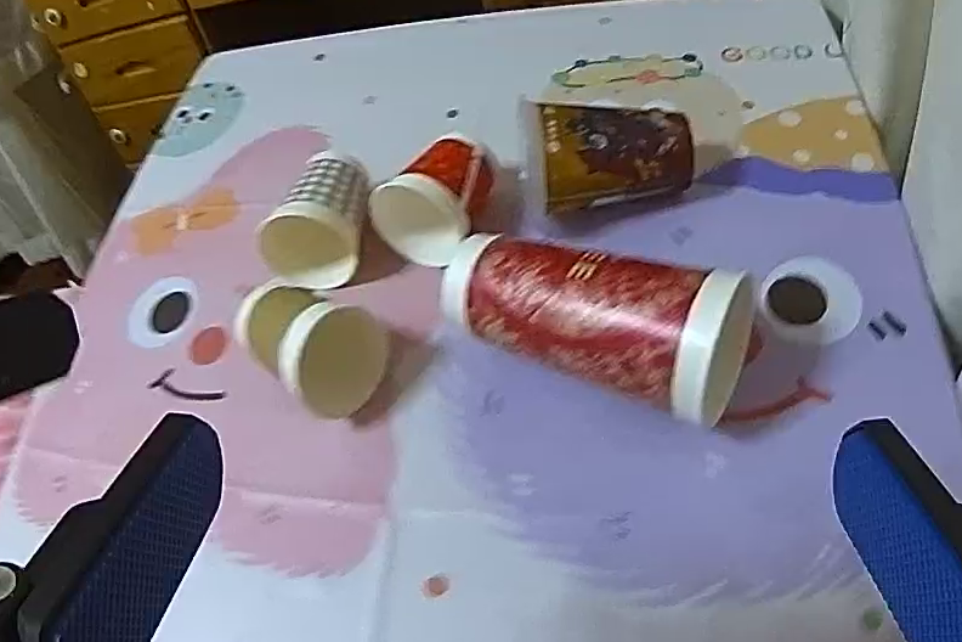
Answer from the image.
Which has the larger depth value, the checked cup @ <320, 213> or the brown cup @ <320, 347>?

the checked cup

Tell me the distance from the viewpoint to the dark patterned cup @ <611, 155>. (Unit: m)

0.520 m

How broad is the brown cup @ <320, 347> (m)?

0.064 m

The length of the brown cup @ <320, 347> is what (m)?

0.107 m

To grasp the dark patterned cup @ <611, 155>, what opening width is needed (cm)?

7.4 cm

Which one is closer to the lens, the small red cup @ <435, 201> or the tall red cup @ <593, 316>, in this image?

the tall red cup

